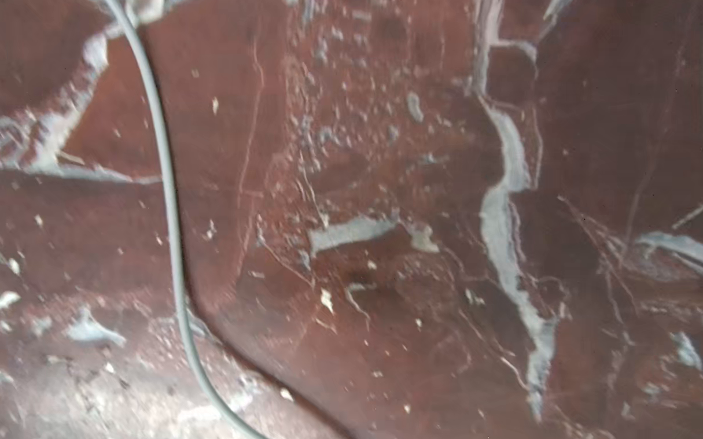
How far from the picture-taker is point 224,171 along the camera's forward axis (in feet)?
0.490

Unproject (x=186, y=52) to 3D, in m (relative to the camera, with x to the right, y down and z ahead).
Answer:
(-0.064, -0.060, 0.147)

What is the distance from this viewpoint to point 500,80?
0.158 metres

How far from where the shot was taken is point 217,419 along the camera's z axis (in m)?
0.151

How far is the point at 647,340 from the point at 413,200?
101mm

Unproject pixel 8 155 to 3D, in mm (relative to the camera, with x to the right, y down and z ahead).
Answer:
(-139, -25, 141)

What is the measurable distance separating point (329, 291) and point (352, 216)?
0.096 feet

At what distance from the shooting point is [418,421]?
0.158 meters

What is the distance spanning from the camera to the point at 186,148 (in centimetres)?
14.8

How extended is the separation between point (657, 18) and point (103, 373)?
0.245m

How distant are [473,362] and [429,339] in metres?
0.019

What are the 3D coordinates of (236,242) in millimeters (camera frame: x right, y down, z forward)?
(-47, 9, 150)

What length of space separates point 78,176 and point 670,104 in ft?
0.734

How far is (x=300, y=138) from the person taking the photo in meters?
0.152

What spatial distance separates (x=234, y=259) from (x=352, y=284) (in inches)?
1.88

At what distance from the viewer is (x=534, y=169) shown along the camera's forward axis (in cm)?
16.0

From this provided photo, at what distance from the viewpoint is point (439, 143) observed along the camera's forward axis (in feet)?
0.512

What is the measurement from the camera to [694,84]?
164mm
